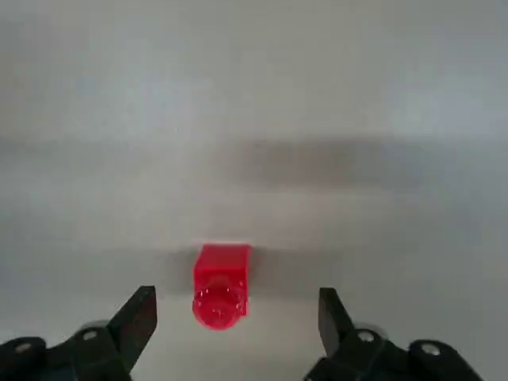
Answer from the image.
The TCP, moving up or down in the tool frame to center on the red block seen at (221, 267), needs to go 0.009 meters up.
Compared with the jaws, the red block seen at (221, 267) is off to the left.
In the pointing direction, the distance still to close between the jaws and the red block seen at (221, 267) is 0.014 meters.
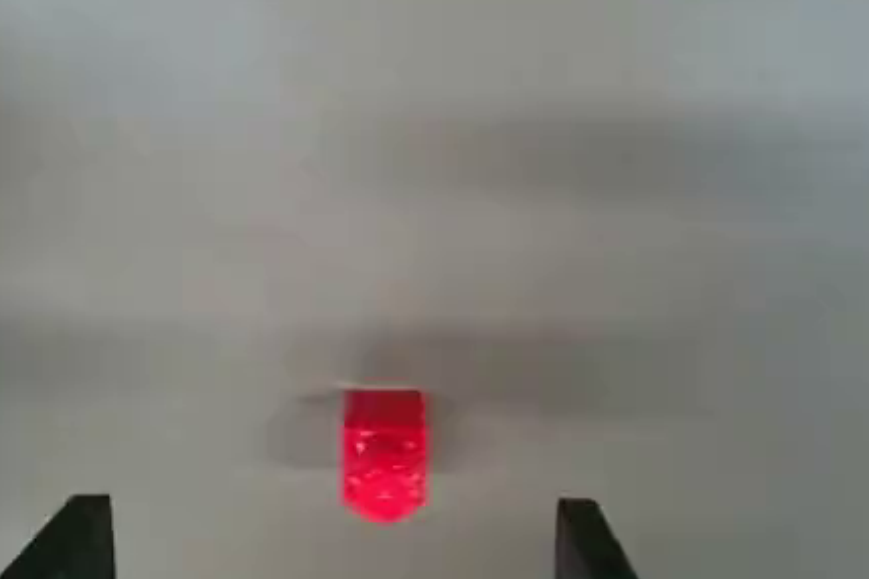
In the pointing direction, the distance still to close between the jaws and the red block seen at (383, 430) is 0.124 meters.
